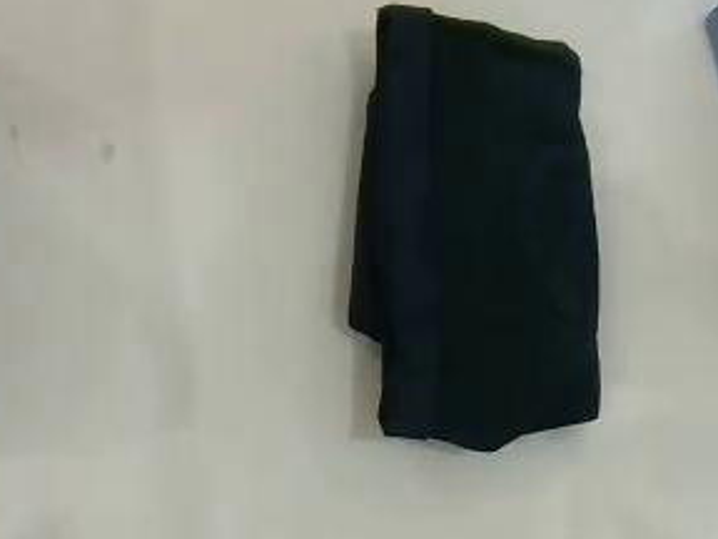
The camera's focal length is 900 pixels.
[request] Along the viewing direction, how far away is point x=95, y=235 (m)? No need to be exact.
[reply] 0.52
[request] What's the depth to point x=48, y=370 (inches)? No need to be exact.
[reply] 19
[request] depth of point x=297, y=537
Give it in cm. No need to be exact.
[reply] 51
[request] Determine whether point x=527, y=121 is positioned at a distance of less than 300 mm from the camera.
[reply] No
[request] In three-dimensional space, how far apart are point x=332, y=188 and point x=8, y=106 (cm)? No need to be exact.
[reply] 21
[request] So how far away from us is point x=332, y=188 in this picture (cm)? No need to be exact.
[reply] 57
